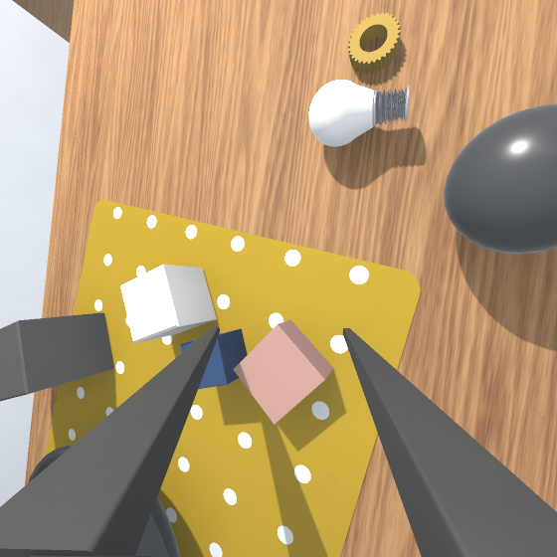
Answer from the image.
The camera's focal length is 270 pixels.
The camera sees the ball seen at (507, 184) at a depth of 0.095 m.
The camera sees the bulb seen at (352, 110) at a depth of 0.141 m.
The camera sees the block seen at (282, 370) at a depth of 0.157 m.
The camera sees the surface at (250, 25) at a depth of 0.199 m.
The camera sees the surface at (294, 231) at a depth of 0.182 m.
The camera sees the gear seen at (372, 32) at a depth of 0.161 m.
